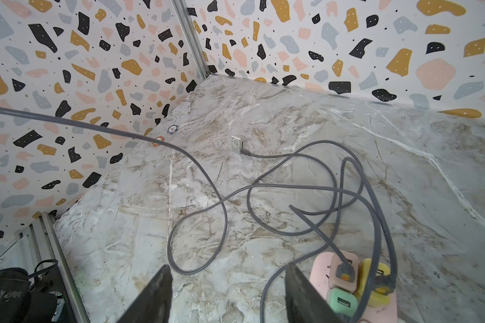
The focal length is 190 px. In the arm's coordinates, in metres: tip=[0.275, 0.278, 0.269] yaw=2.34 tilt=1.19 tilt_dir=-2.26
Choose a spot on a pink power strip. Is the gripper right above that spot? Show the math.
Pink power strip: at (320, 270)
Where the gripper would land: (277, 319)
Offset right in the image: about 0.072 m
Offset up in the image: about 0.049 m
Image right, in the arm's axes = (cos(yaw), sin(yaw)) = (cos(2.34), sin(2.34)) = (-0.696, 0.718)
Image up, in the arm's axes = (-sin(yaw), cos(yaw)) = (-0.718, -0.696)
Move = offset right * image right + offset up * image up = 0.072 * (-0.696, 0.718) + 0.049 * (-0.718, -0.696) = (-0.085, 0.018) m
New position = tip + move = (0.275, 0.278) + (-0.085, 0.018) = (0.190, 0.296) m
Length of the move = sqrt((-0.085)^2 + 0.018^2) = 0.087 m
Lined up (within 0.02 m)? 0.087 >= 0.02, so no
